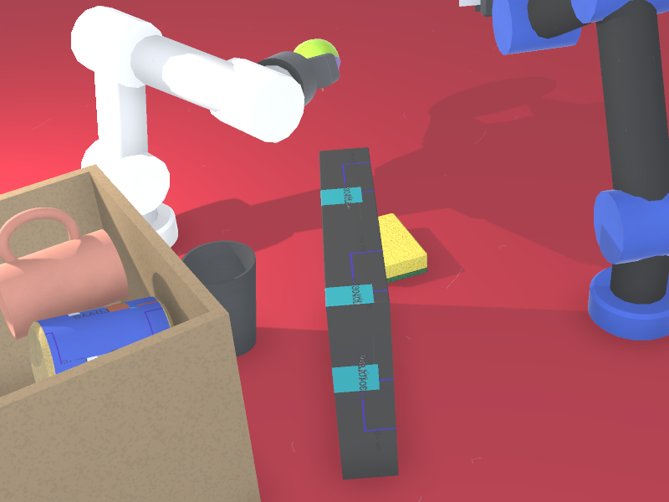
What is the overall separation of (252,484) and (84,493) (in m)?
0.154

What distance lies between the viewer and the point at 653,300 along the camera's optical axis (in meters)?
0.991

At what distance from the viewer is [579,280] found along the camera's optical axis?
109.2cm

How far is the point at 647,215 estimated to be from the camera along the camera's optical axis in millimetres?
931

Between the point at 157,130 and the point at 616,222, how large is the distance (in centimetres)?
80.1

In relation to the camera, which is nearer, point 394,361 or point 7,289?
point 7,289

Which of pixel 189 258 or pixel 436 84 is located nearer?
pixel 189 258

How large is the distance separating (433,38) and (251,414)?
0.986 m

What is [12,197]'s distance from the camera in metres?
0.901

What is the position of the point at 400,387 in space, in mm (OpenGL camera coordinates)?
(67, -138, -965)

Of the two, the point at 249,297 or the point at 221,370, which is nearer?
the point at 221,370

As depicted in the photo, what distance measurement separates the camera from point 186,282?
2.502ft

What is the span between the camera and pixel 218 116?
3.554 ft

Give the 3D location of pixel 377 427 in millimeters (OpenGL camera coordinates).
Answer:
(38, -155, -833)

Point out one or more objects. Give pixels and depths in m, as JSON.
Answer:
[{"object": "box", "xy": [358, 315], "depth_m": 0.763}]

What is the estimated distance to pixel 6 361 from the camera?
38.51 inches

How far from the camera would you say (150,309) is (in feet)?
2.658

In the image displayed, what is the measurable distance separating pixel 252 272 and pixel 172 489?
0.270 m
